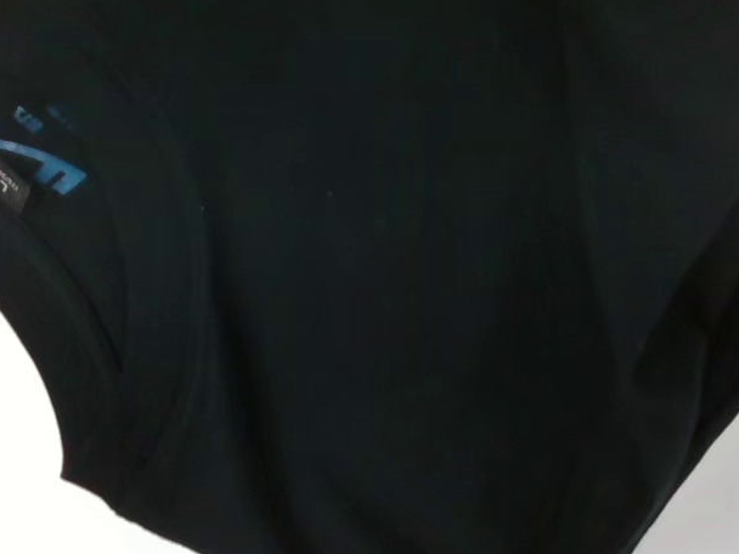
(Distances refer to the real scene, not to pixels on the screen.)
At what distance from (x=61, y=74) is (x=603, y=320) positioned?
18.4 centimetres

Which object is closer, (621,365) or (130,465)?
(621,365)

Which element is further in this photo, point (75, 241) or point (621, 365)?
point (75, 241)

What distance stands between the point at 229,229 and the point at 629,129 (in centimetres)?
11.9

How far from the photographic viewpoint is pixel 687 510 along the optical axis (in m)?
0.195

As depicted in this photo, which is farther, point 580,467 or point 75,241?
point 75,241

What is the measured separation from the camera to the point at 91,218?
9.33 inches

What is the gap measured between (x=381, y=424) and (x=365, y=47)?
11.0cm

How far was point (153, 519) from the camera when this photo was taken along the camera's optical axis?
230mm

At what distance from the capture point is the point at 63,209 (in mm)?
239

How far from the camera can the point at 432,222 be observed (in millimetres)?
212

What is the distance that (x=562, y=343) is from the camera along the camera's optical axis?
0.665 feet

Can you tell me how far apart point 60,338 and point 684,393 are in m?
0.187

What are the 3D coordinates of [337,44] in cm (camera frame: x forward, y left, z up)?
(21.9, 0.9, 6.9)

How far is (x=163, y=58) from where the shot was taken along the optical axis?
0.232m

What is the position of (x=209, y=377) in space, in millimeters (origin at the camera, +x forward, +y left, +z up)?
(225, 48, -30)

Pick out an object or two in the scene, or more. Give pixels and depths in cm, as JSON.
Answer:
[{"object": "blue logo", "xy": [40, 160], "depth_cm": 24.1}]

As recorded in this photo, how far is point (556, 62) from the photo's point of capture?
205 mm
